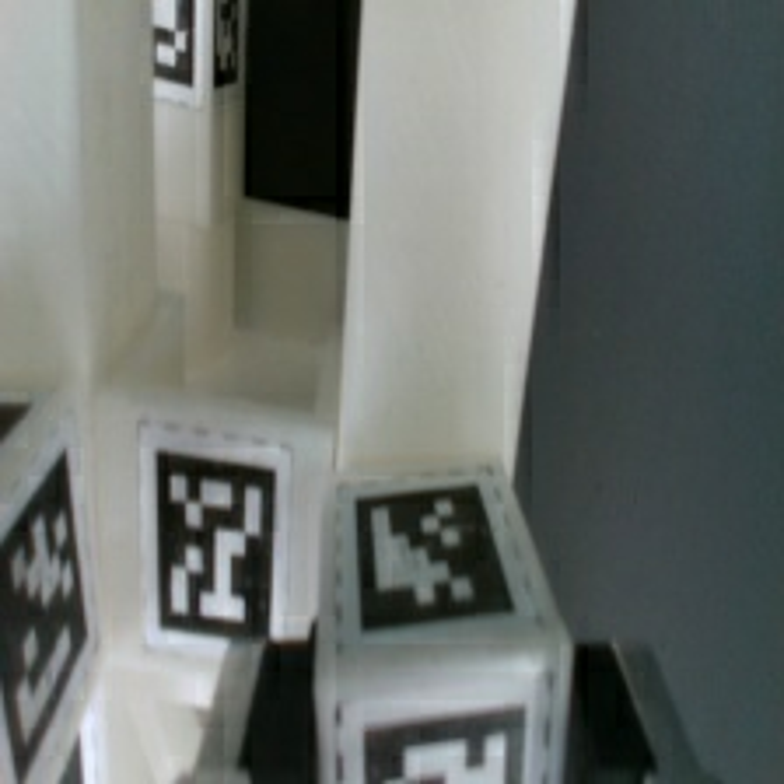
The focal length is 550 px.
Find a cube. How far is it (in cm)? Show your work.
Pixel: (446, 652)
Edges: (320, 624), (561, 624)
Apparent size = 561 − 320 = 241 px
Real size ≈ 2.9 cm
Depth = focal length × real size / apparent size = 550 × 2.9 / 241 = 6.6 cm
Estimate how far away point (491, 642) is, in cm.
6.4
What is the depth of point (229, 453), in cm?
9.5
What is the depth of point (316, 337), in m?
0.185
